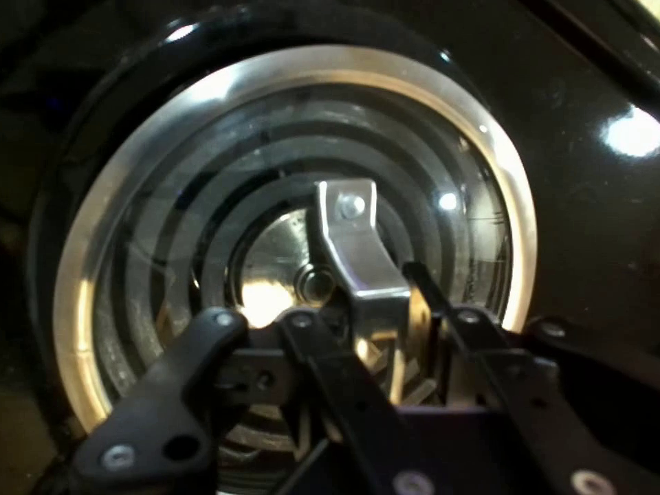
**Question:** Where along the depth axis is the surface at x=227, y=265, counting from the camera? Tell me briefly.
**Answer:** I'd say 16.2 cm.

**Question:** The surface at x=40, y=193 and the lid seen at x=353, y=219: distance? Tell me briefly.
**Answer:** It comes to 9.7 cm.

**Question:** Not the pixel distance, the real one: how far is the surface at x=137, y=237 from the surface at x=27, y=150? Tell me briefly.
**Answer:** 4.1 cm or so.

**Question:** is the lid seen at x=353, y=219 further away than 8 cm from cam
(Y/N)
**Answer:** Y

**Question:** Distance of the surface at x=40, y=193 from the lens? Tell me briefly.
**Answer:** 14.6 cm.

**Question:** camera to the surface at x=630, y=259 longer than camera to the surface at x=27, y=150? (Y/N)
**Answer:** Y

